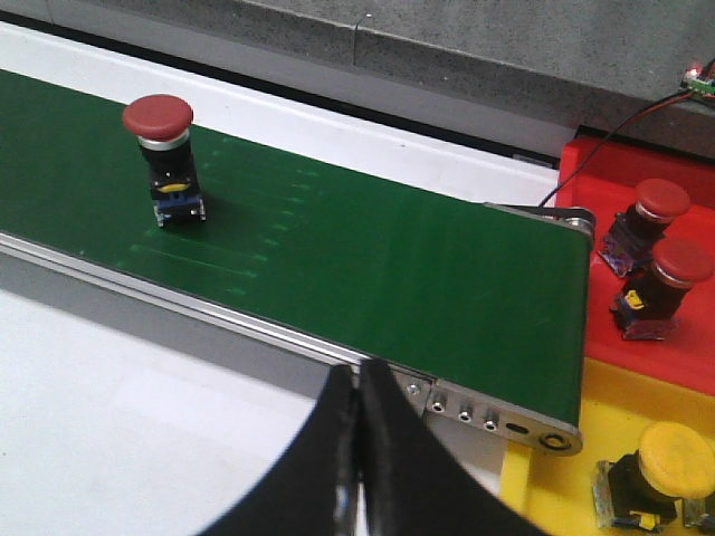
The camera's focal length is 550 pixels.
(1) up/down in my cam frame to face the yellow tray at (547, 488)
Solution: down
(2) What is the separation between the fingertips and the red tray at (682, 360)? I need it in cm. No need to be exact.
Solution: 37 centimetres
(3) Q: Based on the wrist camera image, which vertical direction must the end effector shift to point directly at the yellow button at (676, 460)?
Solution: down
(4) How much more must the gripper move forward for its fingers to be level with the yellow button at (676, 460)? I need it in cm. No need to be exact.
Solution: 12 centimetres
(5) Along the gripper's forward direction, how far do the fingertips have left to the yellow tray at (547, 488)? I need it in cm. No need to be exact.
Solution: 16 centimetres
